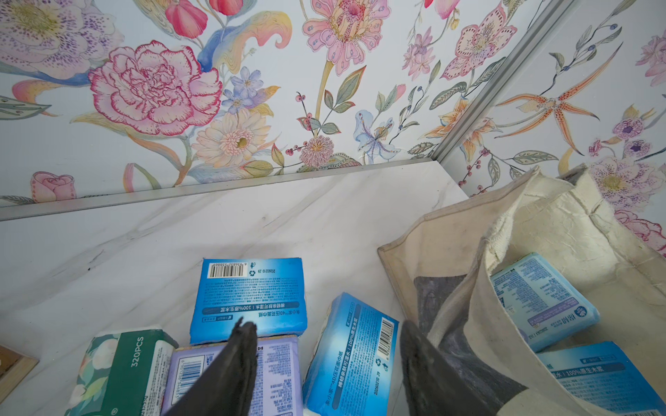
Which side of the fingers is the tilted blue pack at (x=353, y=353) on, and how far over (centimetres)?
It's 2.9 cm to the right.

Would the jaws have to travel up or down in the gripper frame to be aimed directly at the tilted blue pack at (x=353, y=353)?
Move down.

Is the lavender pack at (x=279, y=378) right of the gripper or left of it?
Confirmed: left.

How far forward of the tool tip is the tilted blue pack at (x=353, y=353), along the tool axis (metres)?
0.115 m ahead.

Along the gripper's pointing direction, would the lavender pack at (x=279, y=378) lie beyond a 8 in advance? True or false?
false

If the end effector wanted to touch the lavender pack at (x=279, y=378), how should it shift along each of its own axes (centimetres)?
The gripper should go 5.6 cm to the left, 19.4 cm down and 8.8 cm forward.

